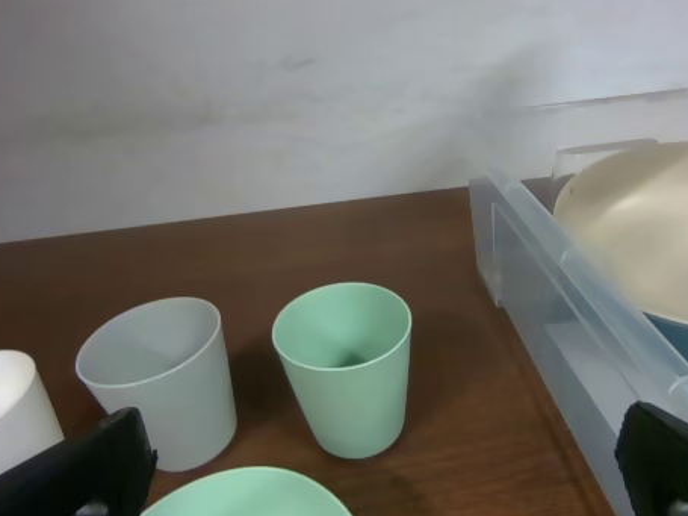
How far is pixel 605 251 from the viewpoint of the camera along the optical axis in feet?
1.25

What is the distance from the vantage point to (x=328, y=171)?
0.62 metres

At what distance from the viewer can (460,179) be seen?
0.62 meters

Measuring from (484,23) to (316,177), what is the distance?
26.5 cm

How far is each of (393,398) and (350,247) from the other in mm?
272

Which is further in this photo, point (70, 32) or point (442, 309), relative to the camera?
point (70, 32)

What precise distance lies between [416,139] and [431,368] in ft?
1.11

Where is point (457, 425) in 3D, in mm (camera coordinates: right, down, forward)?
(71, 105, 301)

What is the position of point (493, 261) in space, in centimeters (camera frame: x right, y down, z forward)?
(11.7, 0.2, 37.4)

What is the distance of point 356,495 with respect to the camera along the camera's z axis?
0.27 m

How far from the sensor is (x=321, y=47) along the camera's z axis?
55.0 cm

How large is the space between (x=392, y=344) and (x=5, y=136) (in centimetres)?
54.8

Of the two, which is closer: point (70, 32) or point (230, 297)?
point (230, 297)

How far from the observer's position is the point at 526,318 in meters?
0.32

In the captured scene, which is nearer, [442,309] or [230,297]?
[442,309]

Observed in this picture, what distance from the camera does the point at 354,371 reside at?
239mm

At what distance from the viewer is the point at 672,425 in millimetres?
75
